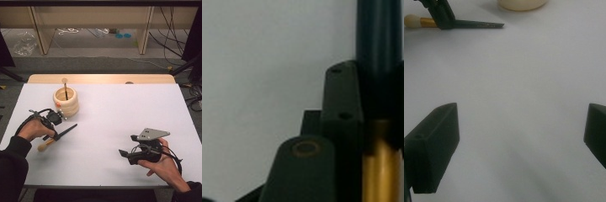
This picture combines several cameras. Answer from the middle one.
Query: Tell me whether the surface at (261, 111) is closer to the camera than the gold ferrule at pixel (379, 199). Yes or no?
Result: no
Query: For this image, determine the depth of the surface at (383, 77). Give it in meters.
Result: around 0.086 m
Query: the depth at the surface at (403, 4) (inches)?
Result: around 4.0 in
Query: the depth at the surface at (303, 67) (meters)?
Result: around 0.109 m
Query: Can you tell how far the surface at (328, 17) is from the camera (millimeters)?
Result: around 104 mm
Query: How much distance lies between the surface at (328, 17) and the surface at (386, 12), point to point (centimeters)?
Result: around 2.4 cm
